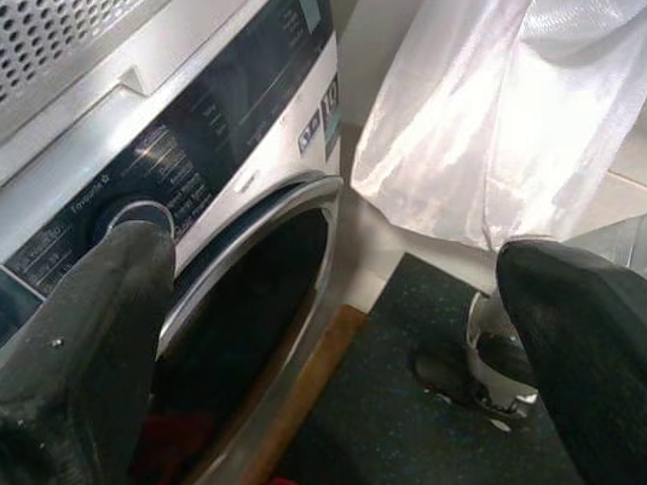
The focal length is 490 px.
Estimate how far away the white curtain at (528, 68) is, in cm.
40.5
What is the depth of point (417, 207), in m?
0.586
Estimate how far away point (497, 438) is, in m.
0.803
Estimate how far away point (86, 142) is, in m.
0.258
